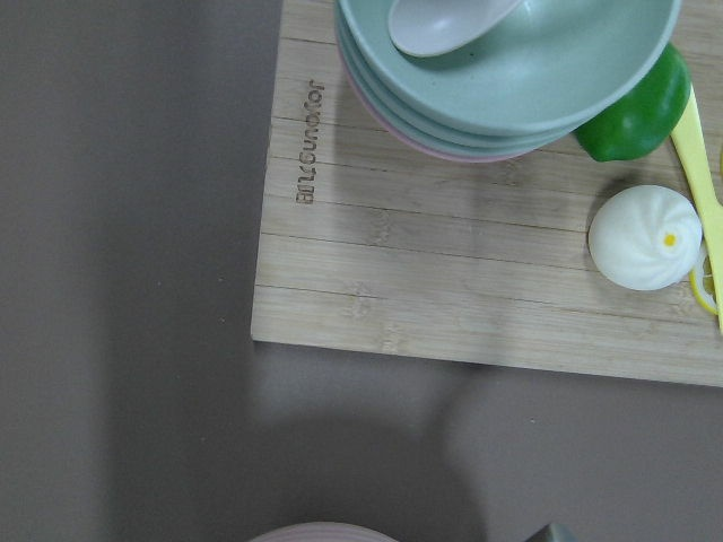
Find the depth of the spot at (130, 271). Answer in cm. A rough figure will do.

32 cm

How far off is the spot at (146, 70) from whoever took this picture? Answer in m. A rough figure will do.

0.31 m

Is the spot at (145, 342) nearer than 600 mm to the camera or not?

Yes

